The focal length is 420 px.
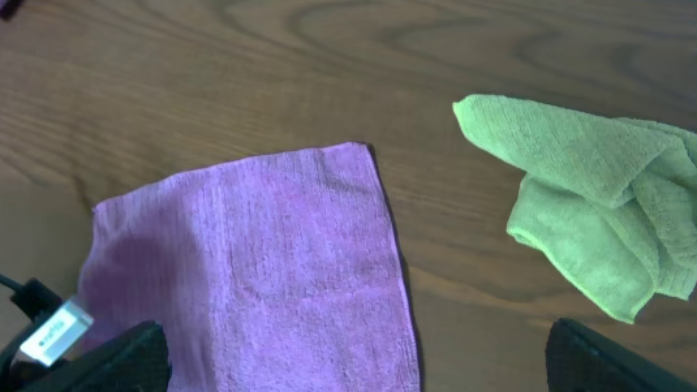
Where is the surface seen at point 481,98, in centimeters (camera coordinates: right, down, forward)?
(12.2, -9.0, 38.7)

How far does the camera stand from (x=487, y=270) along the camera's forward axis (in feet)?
1.23

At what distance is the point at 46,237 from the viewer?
43.2 cm

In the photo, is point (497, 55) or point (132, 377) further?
point (497, 55)

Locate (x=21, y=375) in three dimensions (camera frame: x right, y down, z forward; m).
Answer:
(-0.239, 0.132, 0.307)

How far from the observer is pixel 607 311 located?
1.142 ft

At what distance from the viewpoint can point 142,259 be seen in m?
0.41

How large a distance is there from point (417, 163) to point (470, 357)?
179 millimetres

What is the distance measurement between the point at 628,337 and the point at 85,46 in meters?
0.63

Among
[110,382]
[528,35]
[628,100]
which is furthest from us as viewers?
[528,35]

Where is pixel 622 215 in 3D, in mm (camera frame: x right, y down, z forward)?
(227, 16, 346)

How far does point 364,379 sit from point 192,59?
375 mm

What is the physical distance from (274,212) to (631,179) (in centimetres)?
30.1

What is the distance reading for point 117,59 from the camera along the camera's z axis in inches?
18.81

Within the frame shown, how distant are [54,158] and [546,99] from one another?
515mm

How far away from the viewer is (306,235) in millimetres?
398

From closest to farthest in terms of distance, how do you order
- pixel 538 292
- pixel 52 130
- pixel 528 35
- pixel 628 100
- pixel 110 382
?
1. pixel 110 382
2. pixel 538 292
3. pixel 628 100
4. pixel 528 35
5. pixel 52 130

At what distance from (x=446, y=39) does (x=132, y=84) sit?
344 mm

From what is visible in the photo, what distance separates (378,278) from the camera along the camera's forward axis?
38.1cm

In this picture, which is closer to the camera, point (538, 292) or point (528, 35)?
point (538, 292)

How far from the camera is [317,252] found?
1.289 feet

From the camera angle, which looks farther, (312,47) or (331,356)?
(312,47)

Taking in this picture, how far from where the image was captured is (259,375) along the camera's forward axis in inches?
14.56
